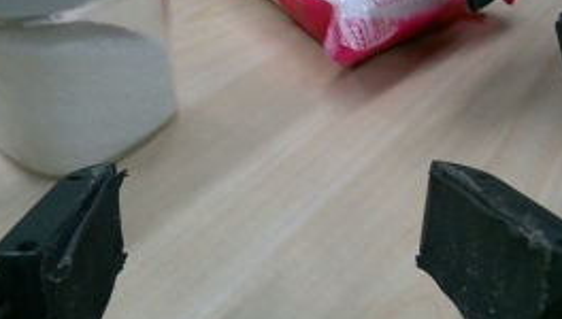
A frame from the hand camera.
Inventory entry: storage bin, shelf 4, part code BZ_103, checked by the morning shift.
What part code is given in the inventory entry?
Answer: BZ_103
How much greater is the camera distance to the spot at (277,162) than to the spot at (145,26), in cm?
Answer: 3.0
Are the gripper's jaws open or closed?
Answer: The jaws are open, with a gap between them.
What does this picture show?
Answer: A close view between two dark gripper jaws of a light wood-grain surface, with a clear container of pale contents on the left and a shiny pink-red package at the top.
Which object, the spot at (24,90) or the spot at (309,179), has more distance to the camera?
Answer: spot at (309,179)
